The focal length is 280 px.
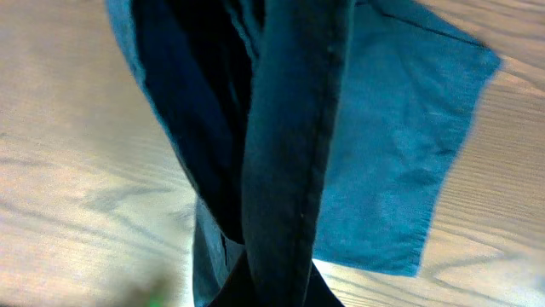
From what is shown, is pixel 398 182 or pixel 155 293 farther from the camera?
pixel 155 293

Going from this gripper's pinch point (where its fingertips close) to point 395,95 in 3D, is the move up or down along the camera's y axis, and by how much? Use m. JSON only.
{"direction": "up", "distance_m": 0.097}

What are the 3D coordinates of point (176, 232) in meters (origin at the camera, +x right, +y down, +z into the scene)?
(-0.117, 0.094, 0.329)

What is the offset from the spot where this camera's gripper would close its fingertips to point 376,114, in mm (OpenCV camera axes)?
(113, -76, 207)

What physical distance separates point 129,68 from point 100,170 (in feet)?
0.40

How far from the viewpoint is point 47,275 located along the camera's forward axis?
34.3 centimetres

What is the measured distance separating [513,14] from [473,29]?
41 mm

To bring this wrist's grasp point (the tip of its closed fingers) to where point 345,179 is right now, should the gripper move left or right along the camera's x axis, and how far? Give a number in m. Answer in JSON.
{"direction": "right", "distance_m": 0.081}

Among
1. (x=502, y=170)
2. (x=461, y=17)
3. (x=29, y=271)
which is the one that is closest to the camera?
(x=461, y=17)

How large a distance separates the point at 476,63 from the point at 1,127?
0.52m

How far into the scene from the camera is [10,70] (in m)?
0.29

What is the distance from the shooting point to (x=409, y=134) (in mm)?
306

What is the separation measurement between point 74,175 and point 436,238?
431 mm

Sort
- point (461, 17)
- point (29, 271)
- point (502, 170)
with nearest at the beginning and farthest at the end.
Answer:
point (461, 17) < point (502, 170) < point (29, 271)

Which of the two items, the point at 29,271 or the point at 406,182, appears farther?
the point at 29,271

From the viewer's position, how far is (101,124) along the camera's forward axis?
0.30 metres

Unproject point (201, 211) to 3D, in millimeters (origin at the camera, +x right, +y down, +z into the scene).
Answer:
(-85, 67, 320)

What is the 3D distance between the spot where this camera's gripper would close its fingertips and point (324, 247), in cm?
25.5

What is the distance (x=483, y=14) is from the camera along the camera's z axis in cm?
27.9

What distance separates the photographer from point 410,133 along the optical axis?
12.06 inches

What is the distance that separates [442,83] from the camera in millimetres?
296

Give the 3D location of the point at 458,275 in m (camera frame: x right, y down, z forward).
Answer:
(0.226, 0.150, 0.336)

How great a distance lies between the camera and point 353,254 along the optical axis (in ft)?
1.09

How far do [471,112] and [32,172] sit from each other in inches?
19.69

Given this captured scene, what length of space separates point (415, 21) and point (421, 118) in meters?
0.10

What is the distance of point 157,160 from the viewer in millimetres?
312

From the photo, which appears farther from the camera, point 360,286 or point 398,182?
point 360,286
